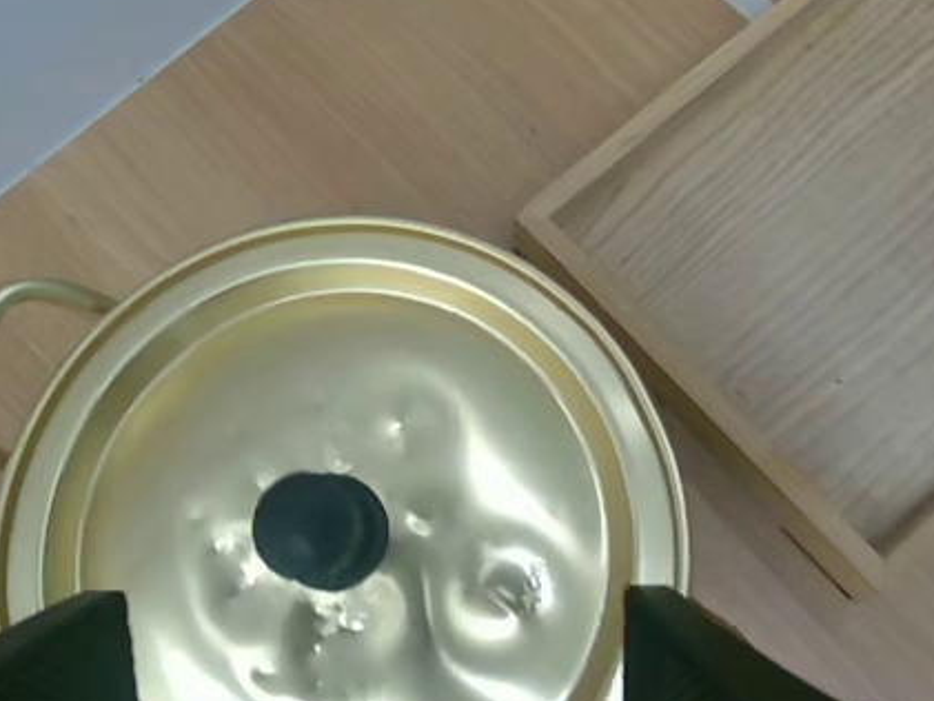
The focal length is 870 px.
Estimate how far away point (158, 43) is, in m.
0.33
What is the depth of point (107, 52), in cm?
33.1
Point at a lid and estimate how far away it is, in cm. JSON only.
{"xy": [367, 469], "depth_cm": 21.1}
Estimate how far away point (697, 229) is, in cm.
29.0
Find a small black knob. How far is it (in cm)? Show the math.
Location: (322, 524)
Opposite edges: (320, 473), (320, 588)
Size in the image = 588 - 473 = 115 px
Actual size ≈ 2.5 cm
Distance = focal length × actual size / size in the image = 870 × 2.5 / 115 = 18.9 cm
